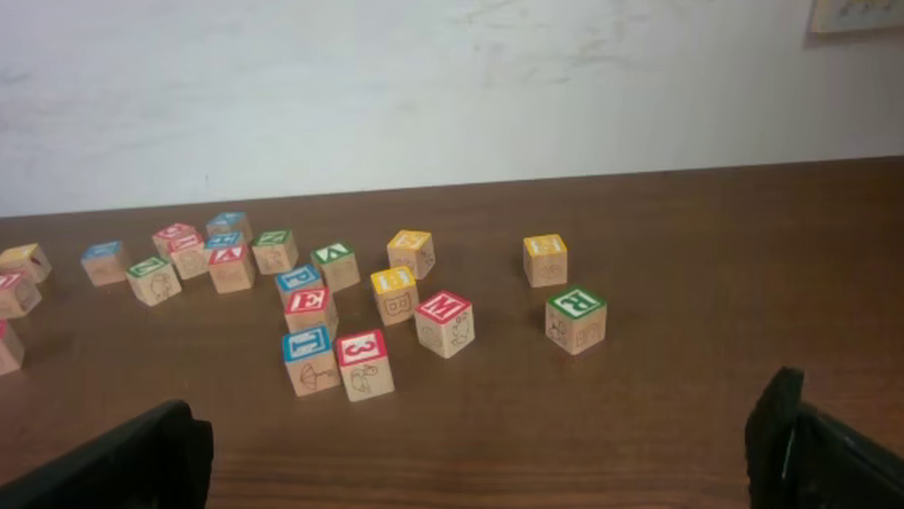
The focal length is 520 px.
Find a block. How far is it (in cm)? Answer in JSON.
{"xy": [363, 358], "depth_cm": 32.8}
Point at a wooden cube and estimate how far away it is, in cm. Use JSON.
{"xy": [577, 309], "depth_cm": 34.7}
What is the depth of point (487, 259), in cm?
47.5
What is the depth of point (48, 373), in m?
0.392
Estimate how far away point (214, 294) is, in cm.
46.7
